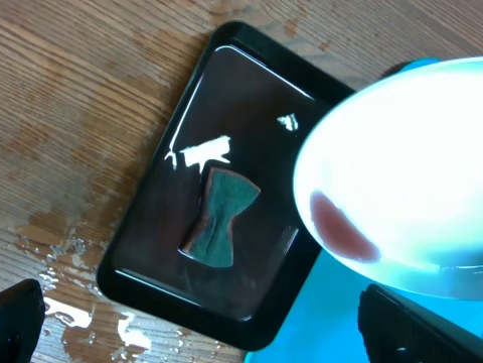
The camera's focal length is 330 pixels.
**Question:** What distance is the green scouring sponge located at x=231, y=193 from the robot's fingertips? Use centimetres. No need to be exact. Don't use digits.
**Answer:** Twenty-two centimetres.

